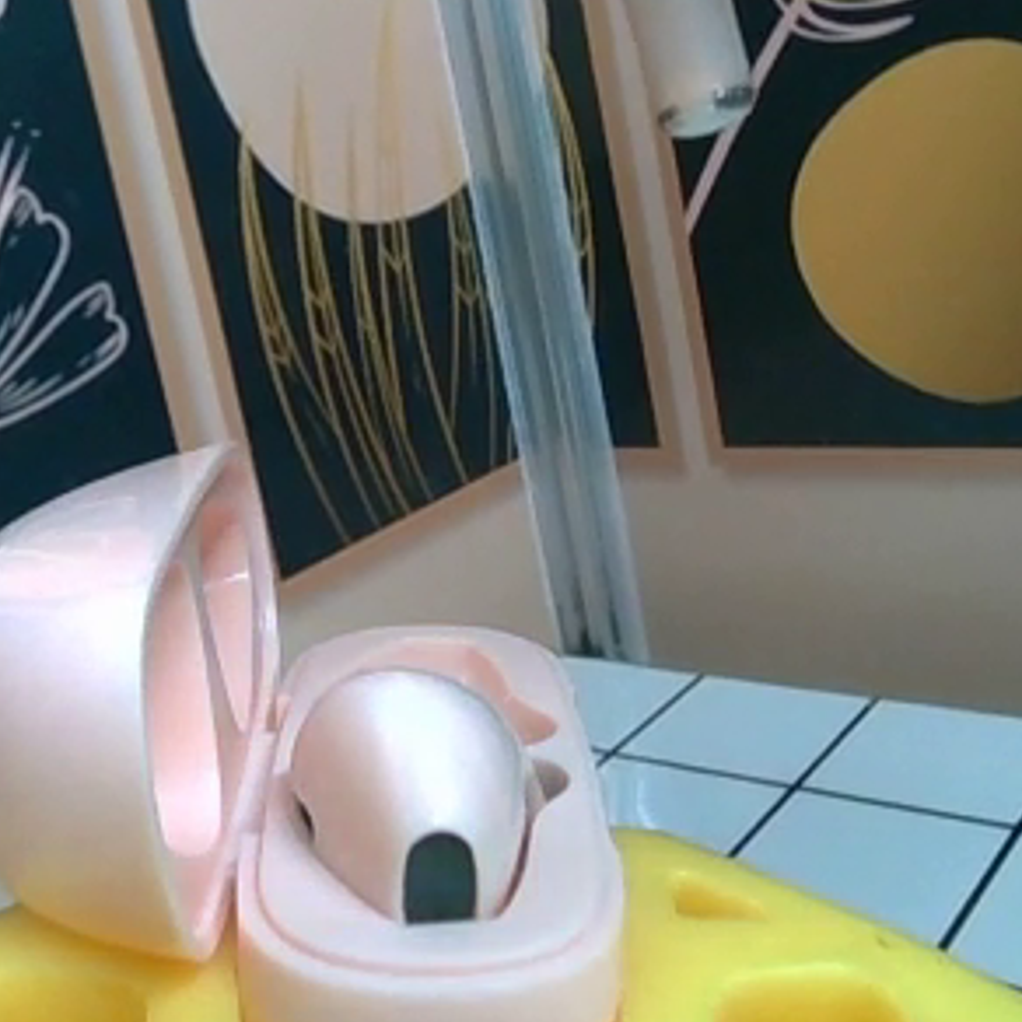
teleop here, will the seated earbud at (407, 771) fit between the pads at 3 cm open? Return a boolean. -> true
The pale pink charging case is how far from the camera in centimeters? Tell me briefly. -> In camera coordinates, the pale pink charging case has a depth of 6.6 cm.
